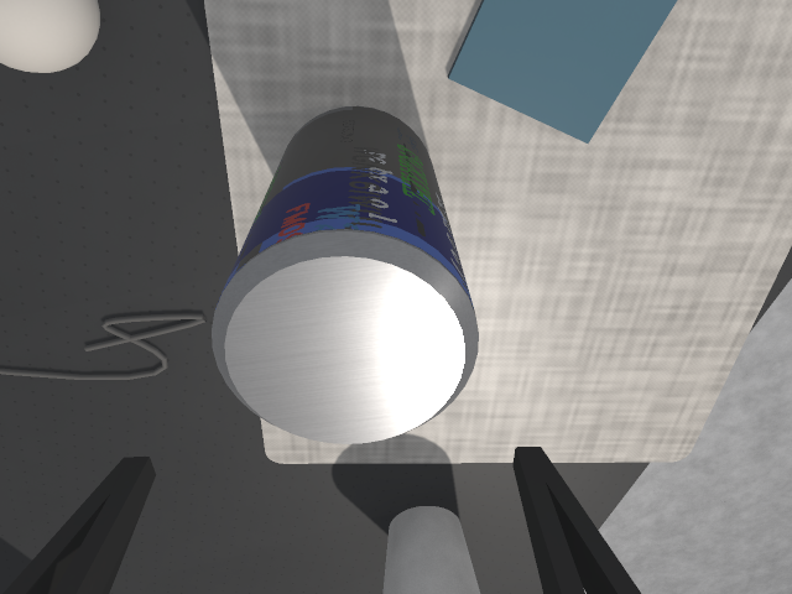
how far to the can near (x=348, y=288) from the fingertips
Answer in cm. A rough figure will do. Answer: 4cm
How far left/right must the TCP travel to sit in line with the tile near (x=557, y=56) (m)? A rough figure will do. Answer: 0.08m right
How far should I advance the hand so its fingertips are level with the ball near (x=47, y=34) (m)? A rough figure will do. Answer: 0.12m
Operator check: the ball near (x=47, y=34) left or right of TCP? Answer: Left
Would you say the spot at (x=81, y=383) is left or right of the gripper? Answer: Left
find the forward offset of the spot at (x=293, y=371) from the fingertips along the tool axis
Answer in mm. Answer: 37mm
